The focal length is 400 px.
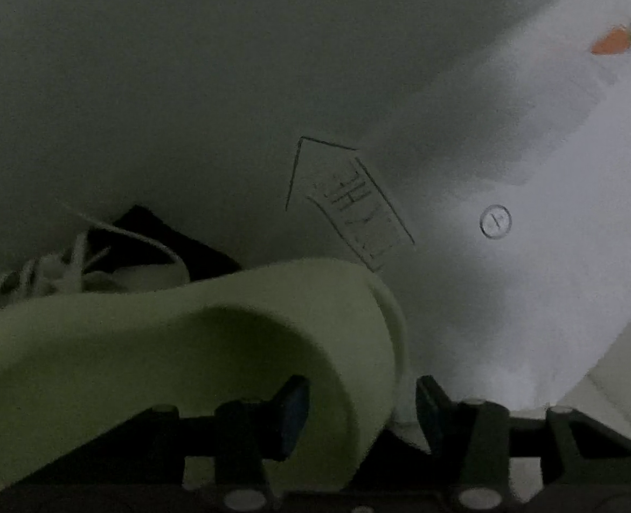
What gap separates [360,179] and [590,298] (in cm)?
29.9

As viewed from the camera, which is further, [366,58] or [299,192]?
[299,192]

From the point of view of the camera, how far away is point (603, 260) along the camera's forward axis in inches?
12.81

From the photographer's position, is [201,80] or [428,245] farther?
[428,245]

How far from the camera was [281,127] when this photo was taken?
18.2 cm

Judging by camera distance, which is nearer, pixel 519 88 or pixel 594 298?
pixel 519 88

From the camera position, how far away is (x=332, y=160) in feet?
0.664

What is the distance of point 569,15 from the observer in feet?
0.607

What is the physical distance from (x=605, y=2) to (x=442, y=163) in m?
0.181

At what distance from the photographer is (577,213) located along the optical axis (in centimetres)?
29.1

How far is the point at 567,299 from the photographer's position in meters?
0.334

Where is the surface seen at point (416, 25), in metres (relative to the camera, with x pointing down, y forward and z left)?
(-0.114, 0.168, -0.045)

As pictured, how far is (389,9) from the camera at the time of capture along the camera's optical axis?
160mm

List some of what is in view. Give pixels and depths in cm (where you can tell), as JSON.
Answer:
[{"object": "drawn arrow", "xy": [351, 202], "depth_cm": 22.4}, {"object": "orange sticker", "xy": [612, 40], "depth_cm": 20.5}, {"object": "pale green slipper", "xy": [141, 358]}]

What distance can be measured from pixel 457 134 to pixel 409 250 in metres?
0.085

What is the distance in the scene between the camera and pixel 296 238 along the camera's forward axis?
0.226 meters

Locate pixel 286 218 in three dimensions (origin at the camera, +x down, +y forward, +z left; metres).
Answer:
(-0.021, 0.216, 0.016)

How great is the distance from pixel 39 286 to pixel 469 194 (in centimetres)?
26.8
